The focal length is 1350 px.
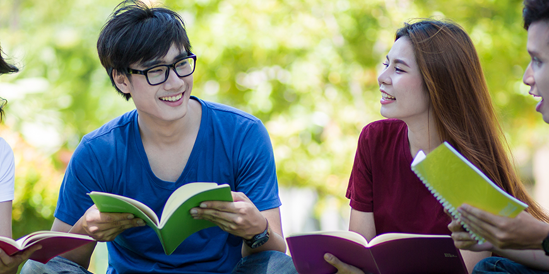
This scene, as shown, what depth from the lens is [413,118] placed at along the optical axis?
6.51m

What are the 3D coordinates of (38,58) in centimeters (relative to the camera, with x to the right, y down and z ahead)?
(-332, -111, 1897)

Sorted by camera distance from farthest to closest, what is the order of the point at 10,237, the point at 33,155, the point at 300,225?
1. the point at 300,225
2. the point at 33,155
3. the point at 10,237

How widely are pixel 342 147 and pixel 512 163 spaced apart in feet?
25.2

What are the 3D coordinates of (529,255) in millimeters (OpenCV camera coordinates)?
(1077, 501, 5717)

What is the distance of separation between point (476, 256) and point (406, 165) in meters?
0.65

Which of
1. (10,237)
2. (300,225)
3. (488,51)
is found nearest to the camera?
(10,237)

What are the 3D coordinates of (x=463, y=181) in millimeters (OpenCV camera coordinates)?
(642, 152, 4606)

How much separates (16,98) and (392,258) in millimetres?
11804

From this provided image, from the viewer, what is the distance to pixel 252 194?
6438 mm

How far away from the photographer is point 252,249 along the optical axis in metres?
6.20

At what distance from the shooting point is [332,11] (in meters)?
13.6

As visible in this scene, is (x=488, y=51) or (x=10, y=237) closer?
(x=10, y=237)

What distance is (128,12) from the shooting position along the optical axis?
6.62 m

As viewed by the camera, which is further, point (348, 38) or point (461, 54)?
point (348, 38)

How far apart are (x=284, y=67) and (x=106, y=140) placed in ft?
27.2

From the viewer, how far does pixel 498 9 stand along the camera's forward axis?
13.6m

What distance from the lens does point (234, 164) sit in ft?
21.9

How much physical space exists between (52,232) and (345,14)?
8636 mm

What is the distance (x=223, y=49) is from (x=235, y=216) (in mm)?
8660

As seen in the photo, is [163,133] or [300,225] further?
[300,225]

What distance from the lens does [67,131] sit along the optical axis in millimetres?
20241

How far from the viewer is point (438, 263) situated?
572cm
